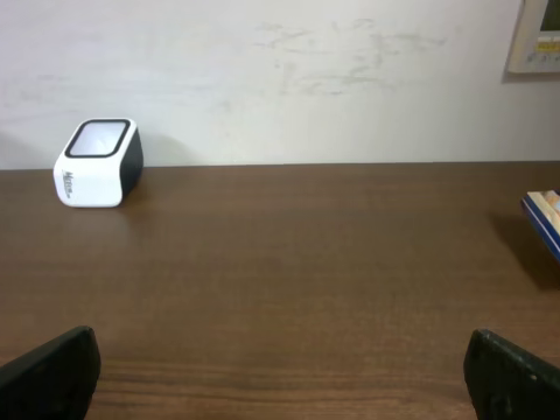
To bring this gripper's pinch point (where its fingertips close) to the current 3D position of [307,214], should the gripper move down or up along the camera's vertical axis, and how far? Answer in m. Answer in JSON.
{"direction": "up", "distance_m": 0.029}

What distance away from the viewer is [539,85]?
573 mm

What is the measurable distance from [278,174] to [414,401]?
0.40 metres

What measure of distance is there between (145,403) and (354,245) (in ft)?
0.85

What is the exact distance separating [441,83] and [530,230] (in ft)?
0.84

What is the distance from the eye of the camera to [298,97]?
1.911ft

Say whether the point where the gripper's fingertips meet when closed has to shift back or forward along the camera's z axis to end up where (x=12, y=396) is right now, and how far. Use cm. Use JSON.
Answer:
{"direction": "back", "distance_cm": 2.8}

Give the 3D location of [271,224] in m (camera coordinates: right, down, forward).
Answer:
(-0.011, 0.018, 0.470)

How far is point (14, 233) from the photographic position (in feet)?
1.53

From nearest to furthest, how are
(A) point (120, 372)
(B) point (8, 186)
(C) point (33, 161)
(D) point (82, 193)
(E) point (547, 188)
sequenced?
1. (A) point (120, 372)
2. (D) point (82, 193)
3. (E) point (547, 188)
4. (B) point (8, 186)
5. (C) point (33, 161)

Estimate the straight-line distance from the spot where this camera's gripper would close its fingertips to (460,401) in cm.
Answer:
23.1

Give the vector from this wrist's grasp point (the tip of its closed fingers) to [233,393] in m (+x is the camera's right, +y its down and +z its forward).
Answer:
(-0.033, 0.097, 0.176)

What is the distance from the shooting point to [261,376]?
283 millimetres

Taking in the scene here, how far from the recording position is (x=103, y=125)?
1.793 ft

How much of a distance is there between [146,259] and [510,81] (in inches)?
22.76

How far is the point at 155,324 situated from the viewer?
329mm

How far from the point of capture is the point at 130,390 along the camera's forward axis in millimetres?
275

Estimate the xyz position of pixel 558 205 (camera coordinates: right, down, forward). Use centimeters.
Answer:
(27.9, -0.4, 37.6)

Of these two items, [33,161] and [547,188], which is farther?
[33,161]

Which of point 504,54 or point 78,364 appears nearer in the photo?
point 78,364

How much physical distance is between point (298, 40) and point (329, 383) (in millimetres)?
457

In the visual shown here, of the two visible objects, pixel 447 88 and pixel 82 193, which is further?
pixel 447 88

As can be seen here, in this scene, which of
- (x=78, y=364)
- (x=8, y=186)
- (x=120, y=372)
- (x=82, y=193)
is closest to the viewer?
(x=78, y=364)

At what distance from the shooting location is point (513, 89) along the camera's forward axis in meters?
0.58

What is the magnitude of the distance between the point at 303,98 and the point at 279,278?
0.32 metres

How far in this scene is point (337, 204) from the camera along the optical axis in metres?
0.51

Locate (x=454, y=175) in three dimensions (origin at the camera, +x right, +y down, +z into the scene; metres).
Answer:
(0.269, -0.053, 0.582)
